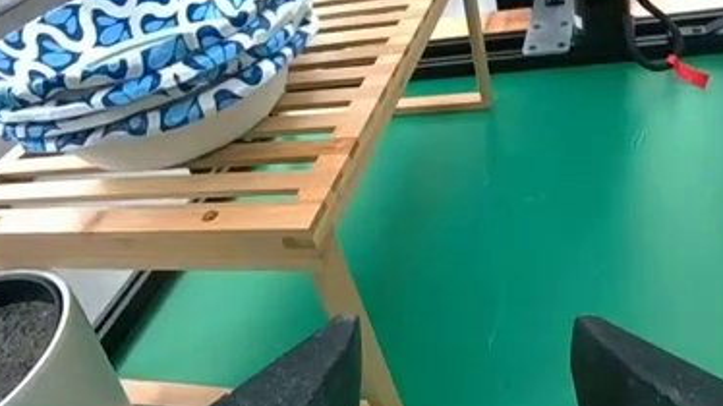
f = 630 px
extra camera distance the spot at column 306, row 329 compared to the spot at column 542, row 393: 0.098 m.
closest between the spot at column 685, row 202 and the spot at column 180, row 198: The spot at column 180, row 198.
closer: the spot at column 138, row 111 or the spot at column 590, row 283: The spot at column 138, row 111.
depth to the spot at column 466, row 39: 0.747 m.
